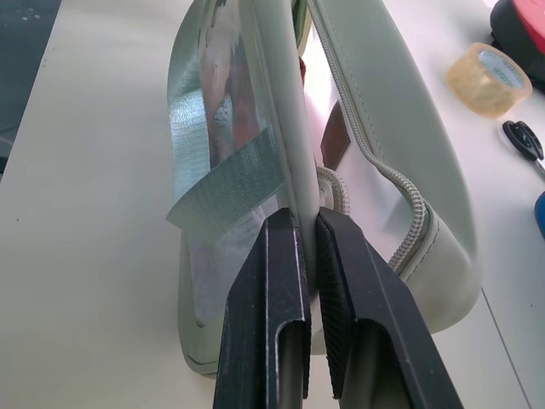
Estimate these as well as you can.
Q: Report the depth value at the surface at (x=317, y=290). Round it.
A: 0.08 metres
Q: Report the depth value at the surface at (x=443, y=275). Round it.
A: 0.09 metres
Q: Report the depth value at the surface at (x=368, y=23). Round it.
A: 0.13 metres
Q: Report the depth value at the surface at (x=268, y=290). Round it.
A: 0.06 metres
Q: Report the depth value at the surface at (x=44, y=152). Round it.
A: 0.23 metres
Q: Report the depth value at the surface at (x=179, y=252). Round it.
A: 0.22 metres
